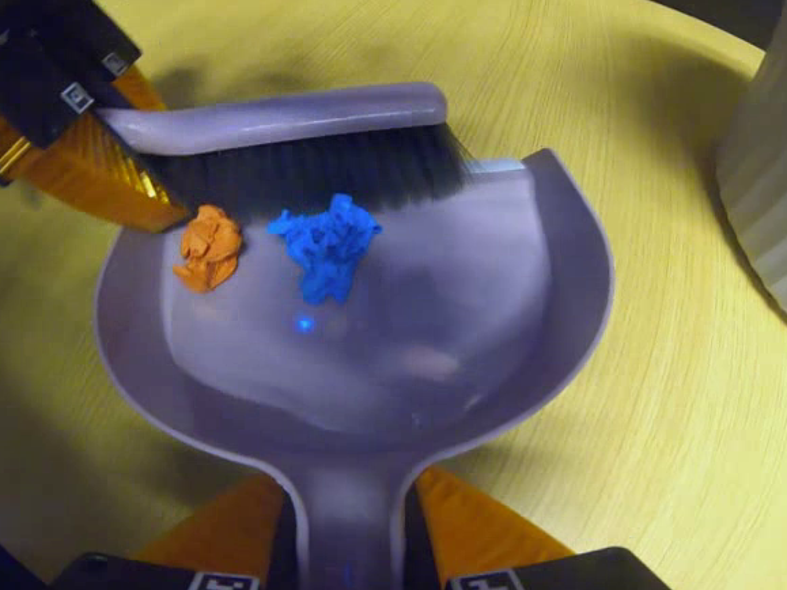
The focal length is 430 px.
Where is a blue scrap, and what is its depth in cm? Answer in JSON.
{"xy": [326, 246], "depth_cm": 18.6}
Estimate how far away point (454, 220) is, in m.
0.189
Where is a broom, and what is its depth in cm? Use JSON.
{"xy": [292, 124], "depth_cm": 15.3}
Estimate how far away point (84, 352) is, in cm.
21.0
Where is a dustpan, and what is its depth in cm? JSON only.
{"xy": [360, 374], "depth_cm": 16.9}
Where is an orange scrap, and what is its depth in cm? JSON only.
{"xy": [211, 249], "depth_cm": 18.7}
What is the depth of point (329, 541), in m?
0.096
